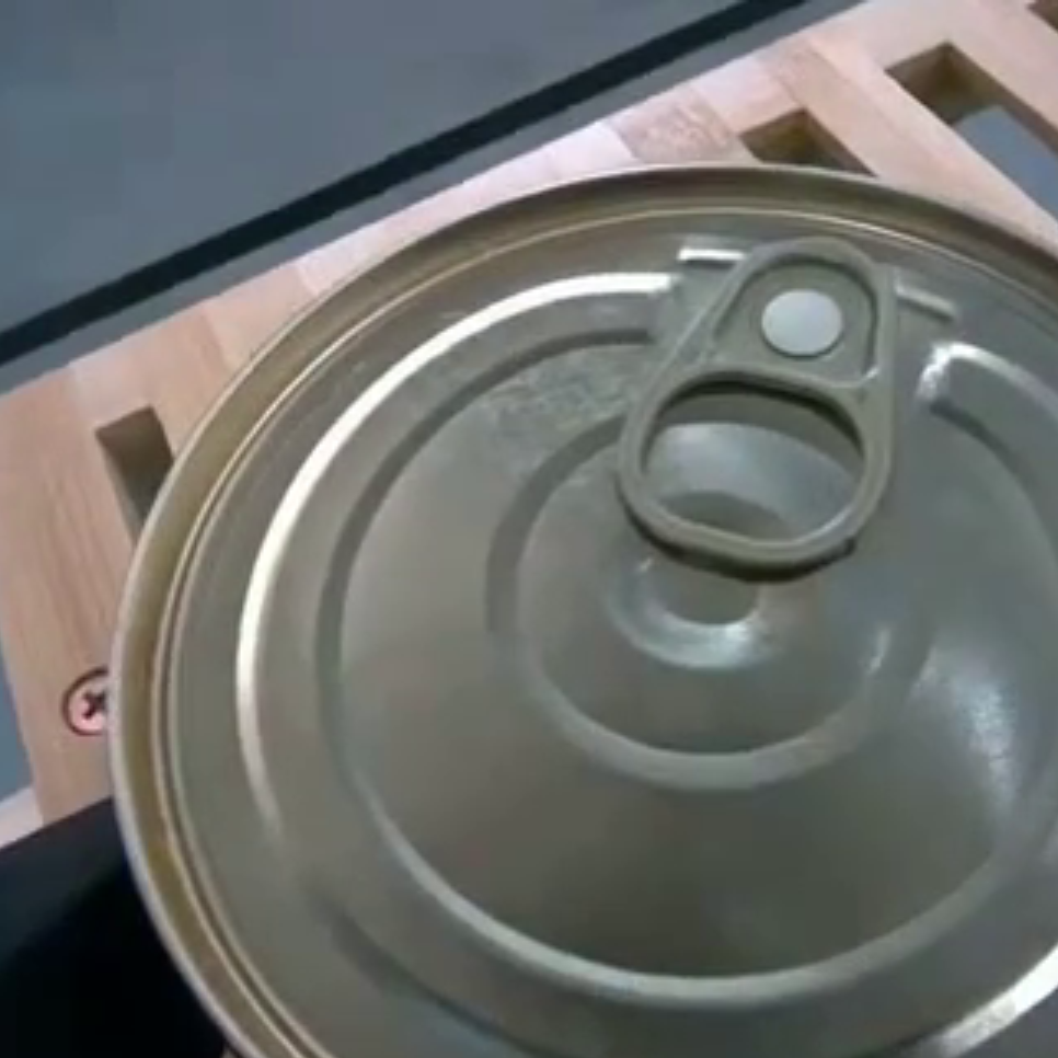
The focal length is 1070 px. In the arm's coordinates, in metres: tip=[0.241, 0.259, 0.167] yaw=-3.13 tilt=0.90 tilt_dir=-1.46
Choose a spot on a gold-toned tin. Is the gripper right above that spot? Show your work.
Gold-toned tin: at (727, 662)
Where the gripper would land: (701, 787)
Gap right in the image ~ 0.004 m
Gap up in the image ~ -0.002 m
Image right, in the arm's axes = (cos(yaw), sin(yaw)) = (cos(-3.13), sin(-3.13)) = (-1.000, -0.012)
Image up, in the arm's axes = (-sin(yaw), cos(yaw)) = (0.012, -1.000)
Move = gap right * image right + gap up * image up = 0.004 * (-1.000, -0.012) + (-0.002) * (0.012, -1.000) = (-0.004, 0.002) m
Target = tip + move = (0.241, 0.259) + (-0.004, 0.002) = (0.237, 0.261) m
Distance to move = sqrt((-0.004)**2 + 0.002**2) = 0.004 m
Lined up (within 0.02 m)? 0.004 < 0.02, so yes
